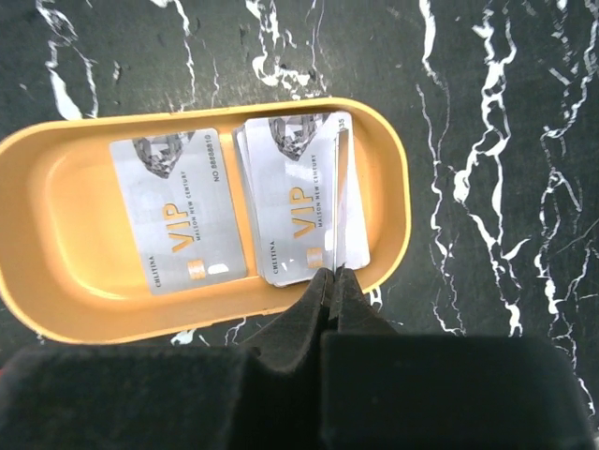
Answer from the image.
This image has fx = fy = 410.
Forward gap along the approach axis between gripper tips and the orange tray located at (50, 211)? Use cm.
5.7
The orange tray sideways from the fingers: how far? Use cm. Count right as positive.
-14.6
